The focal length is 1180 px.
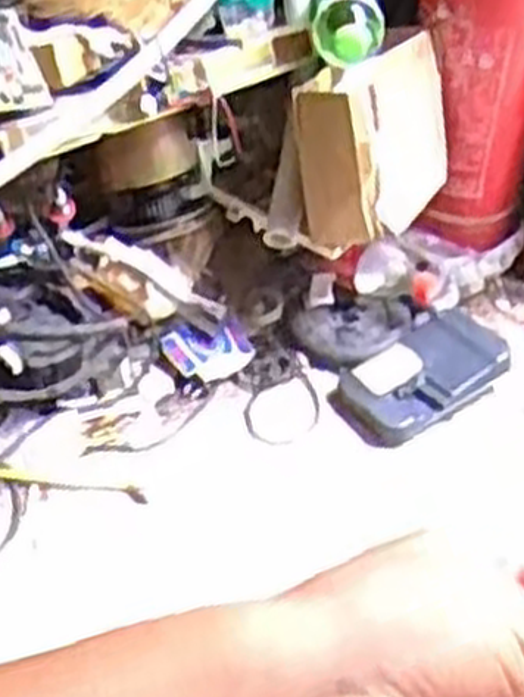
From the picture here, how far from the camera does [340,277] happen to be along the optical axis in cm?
130.4

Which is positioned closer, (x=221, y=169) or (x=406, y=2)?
(x=221, y=169)

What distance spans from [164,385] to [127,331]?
0.07 m

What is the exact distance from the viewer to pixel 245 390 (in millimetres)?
1253

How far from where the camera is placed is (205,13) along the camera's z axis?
1145mm

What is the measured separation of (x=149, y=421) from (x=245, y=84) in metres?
0.36

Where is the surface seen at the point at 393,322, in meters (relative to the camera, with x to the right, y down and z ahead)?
(0.144, -0.029, 1.314)

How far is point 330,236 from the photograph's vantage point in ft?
3.81

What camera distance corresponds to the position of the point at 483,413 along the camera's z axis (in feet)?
4.10

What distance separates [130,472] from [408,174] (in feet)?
1.32

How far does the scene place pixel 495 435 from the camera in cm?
123.9

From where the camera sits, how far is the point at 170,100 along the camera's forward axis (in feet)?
3.71

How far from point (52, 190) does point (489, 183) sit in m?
0.48

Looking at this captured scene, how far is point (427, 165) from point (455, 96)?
3.86 inches

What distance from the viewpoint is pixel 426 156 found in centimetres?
118.7

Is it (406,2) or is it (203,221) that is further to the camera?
(406,2)

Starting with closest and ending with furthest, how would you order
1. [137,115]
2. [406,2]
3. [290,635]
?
1. [290,635]
2. [137,115]
3. [406,2]

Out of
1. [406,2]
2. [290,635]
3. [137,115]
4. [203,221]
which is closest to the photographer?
[290,635]

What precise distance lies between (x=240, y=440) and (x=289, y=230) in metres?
0.22

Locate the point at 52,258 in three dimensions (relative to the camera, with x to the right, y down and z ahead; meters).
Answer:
(-0.214, -0.092, 1.183)

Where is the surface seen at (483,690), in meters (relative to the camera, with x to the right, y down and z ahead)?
(0.062, 0.097, 0.347)

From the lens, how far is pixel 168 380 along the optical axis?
1245mm

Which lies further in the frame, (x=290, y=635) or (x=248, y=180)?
(x=248, y=180)
